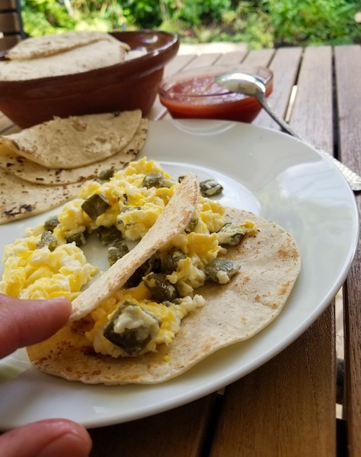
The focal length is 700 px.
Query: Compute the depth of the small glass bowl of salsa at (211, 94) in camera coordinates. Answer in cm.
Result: around 59.7 centimetres
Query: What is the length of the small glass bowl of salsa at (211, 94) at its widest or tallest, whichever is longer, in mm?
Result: around 98 millimetres
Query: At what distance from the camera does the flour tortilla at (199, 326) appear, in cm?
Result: around 37.5 centimetres
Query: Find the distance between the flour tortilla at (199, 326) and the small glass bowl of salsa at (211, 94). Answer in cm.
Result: around 27.9 centimetres
